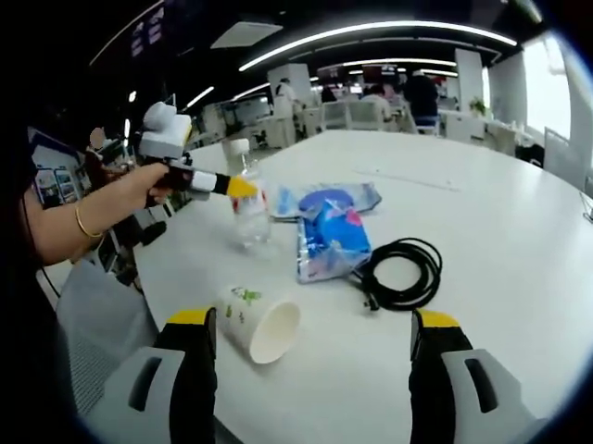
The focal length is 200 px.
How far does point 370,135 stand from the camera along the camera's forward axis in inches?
34.43

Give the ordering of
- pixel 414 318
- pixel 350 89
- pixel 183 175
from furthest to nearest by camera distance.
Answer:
pixel 350 89
pixel 183 175
pixel 414 318

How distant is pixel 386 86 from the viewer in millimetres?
2361

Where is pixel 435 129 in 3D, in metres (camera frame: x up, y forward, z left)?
(1.200, 1.885, -1.592)

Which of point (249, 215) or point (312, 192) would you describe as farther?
point (312, 192)

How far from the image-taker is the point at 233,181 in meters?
0.237

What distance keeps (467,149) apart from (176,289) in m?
1.078

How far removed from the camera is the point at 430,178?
42.7 centimetres

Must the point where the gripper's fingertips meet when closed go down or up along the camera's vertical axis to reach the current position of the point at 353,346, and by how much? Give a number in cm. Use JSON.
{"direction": "down", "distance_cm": 7.3}

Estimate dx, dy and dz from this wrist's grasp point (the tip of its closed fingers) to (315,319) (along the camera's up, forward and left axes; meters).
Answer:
(-0.055, 0.081, 0.004)

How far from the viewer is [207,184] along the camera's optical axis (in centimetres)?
21.1

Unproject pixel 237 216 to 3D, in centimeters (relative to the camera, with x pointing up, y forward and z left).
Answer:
(1.2, 28.7, 10.9)

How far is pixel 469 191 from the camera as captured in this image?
355 mm

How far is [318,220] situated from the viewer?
32.1cm

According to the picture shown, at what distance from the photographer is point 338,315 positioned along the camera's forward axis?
0.680ft

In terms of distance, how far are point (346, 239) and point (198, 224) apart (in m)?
0.372

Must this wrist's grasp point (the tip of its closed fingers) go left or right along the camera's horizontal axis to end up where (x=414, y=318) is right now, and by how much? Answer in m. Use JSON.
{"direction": "right", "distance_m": 0.048}

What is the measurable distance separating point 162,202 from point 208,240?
16.6 cm

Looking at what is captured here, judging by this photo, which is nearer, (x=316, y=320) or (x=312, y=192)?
(x=316, y=320)

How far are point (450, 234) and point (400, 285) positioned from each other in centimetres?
14.4

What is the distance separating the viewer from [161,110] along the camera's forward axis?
15.7 cm

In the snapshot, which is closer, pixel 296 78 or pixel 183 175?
pixel 183 175

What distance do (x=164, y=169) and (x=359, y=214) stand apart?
32.4 centimetres

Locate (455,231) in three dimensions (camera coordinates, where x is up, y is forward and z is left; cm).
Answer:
(-1.2, 26.9, -25.2)

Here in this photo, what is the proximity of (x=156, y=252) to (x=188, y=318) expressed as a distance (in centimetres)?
44.1

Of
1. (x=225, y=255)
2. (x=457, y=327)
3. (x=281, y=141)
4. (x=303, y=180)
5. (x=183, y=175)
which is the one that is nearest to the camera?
(x=457, y=327)

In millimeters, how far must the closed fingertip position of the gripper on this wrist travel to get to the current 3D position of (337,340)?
91
